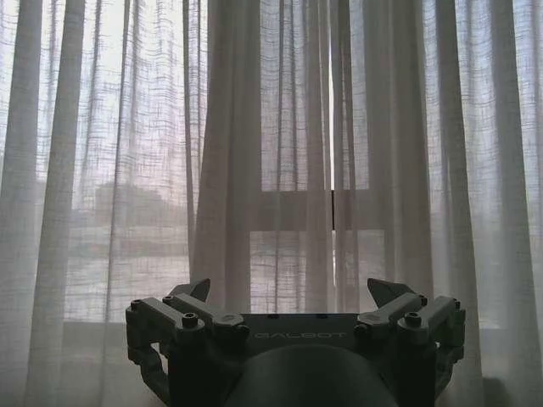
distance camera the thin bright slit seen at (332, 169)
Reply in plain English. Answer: I'd say 5.56 metres.
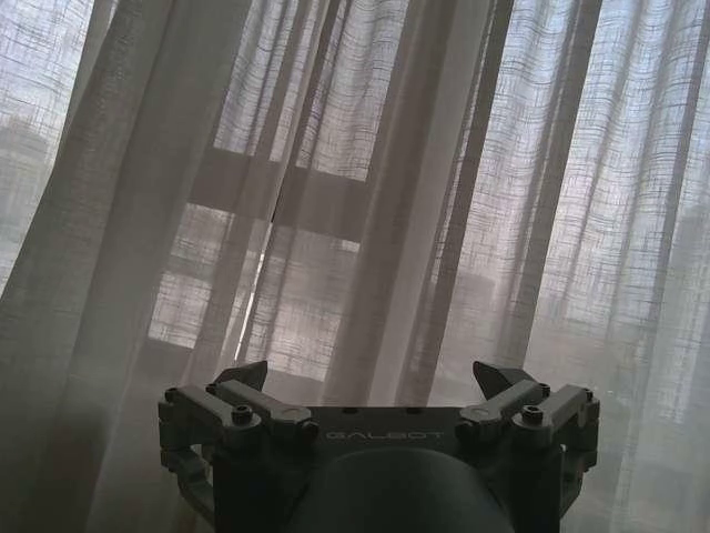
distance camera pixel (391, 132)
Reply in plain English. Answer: I'd say 4.78 metres.
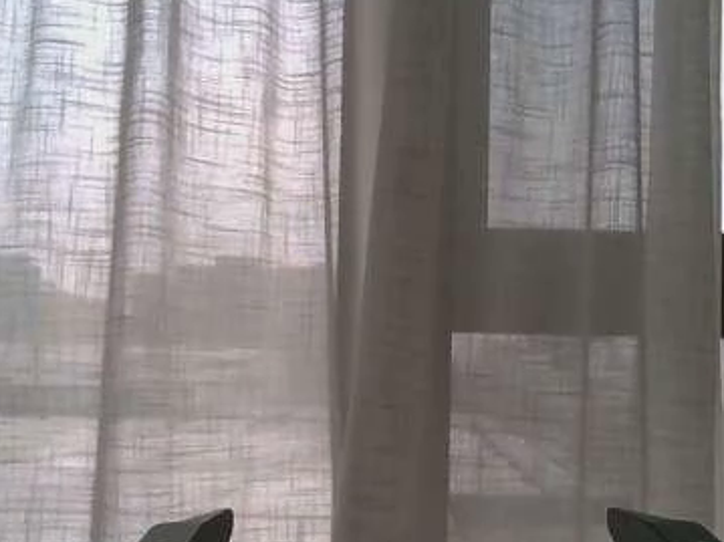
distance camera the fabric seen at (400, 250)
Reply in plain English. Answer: I'd say 5.29 metres.
